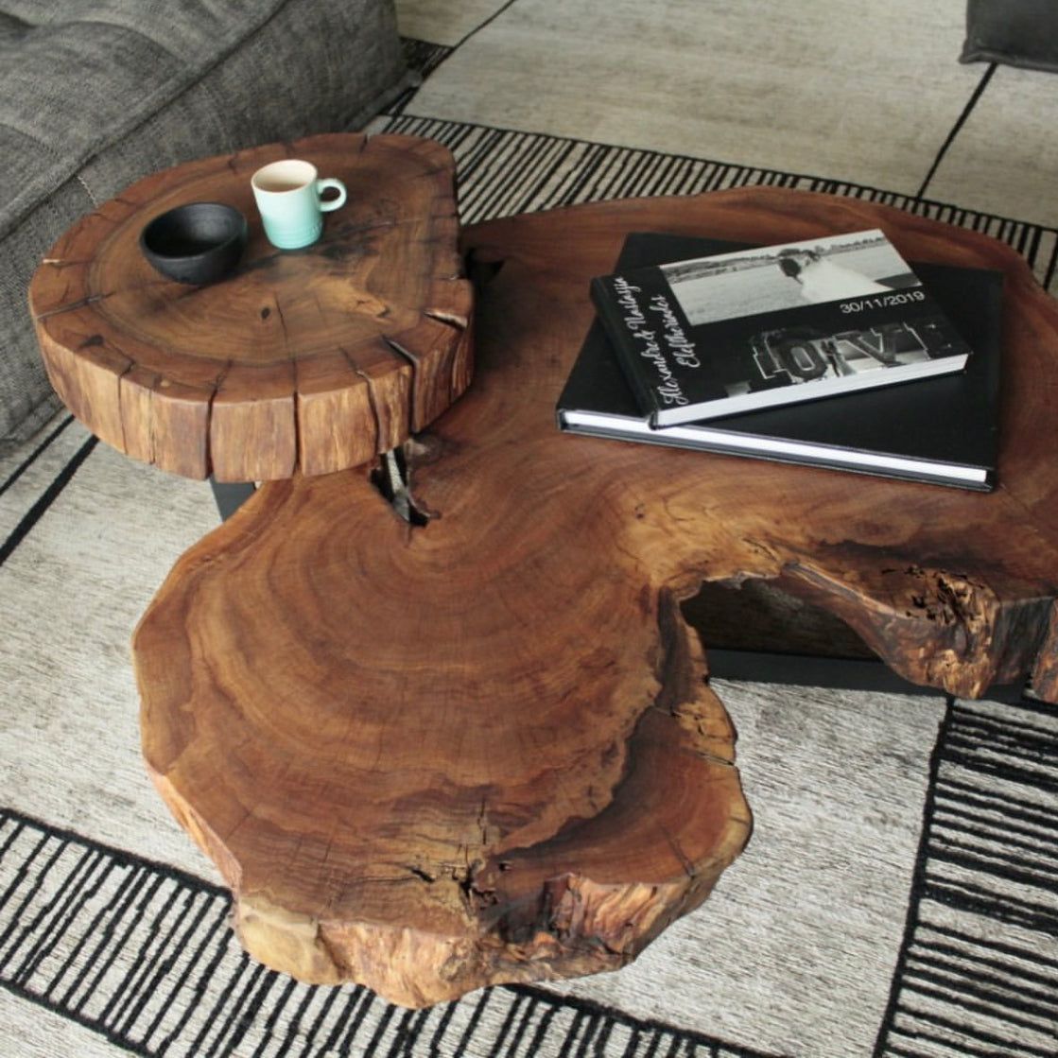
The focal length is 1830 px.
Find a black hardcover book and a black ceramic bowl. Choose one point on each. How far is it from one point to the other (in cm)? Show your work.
Black hardcover book: at (826, 426), depth ≈ 150.5 cm
Black ceramic bowl: at (195, 241), depth ≈ 158.0 cm
Offset across the image ≈ 55.9 cm
Depth offset = 158.0 - 150.5 = 7.5 cm
Total distance = √(offset across the image² + depth offset²) = √(55.9² + 7.5²) = 56.4 cm
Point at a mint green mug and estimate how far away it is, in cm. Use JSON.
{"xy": [294, 201], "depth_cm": 157.2}
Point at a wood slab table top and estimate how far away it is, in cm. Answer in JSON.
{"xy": [268, 318], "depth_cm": 153.2}
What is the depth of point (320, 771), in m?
1.303
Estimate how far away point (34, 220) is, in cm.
204.5
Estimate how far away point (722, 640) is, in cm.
174.3
